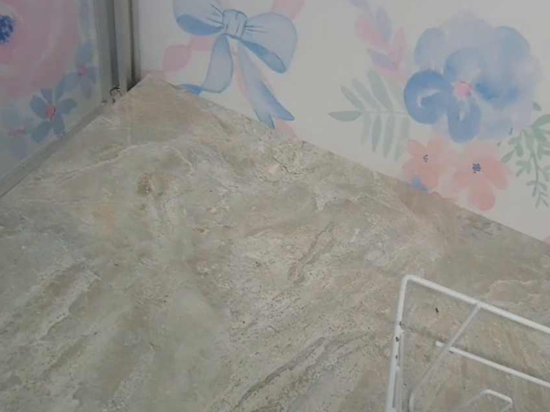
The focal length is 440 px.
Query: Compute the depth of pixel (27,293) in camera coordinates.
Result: Pixel (27,293) sits about 383 millimetres away.
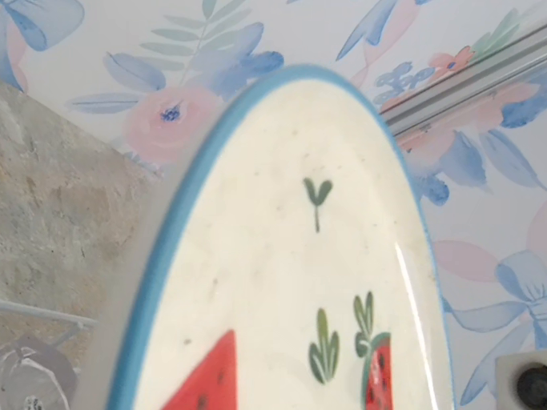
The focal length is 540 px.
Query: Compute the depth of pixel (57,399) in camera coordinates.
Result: Pixel (57,399) sits about 229 millimetres away.
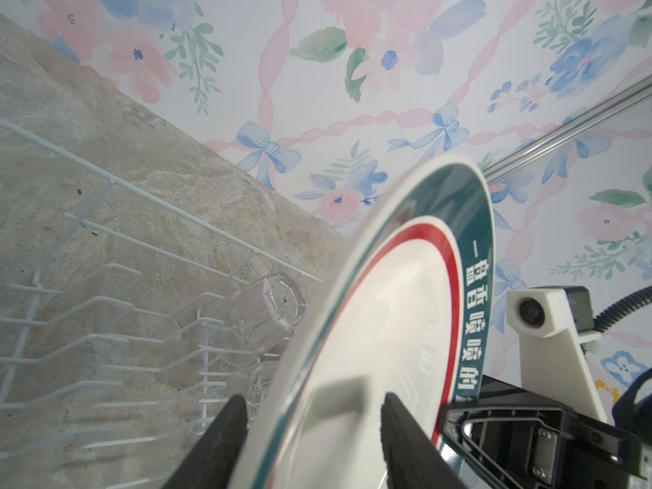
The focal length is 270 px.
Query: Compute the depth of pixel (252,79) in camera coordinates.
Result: Pixel (252,79) sits about 435 millimetres away.
